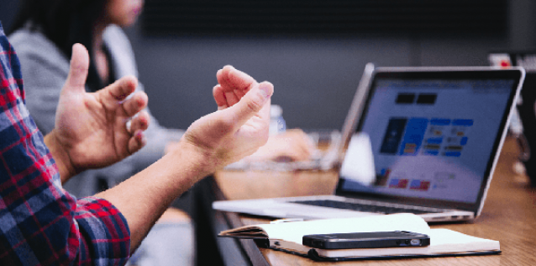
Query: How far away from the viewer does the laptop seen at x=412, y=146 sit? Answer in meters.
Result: 1.008 m.
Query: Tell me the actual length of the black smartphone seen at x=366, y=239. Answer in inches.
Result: 4.9 in.
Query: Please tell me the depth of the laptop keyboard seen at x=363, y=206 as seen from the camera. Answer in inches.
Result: 38.3 in.
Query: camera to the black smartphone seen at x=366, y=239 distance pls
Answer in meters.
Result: 0.735 m.
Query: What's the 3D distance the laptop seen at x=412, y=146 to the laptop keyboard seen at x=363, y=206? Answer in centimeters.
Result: 11.1 cm.
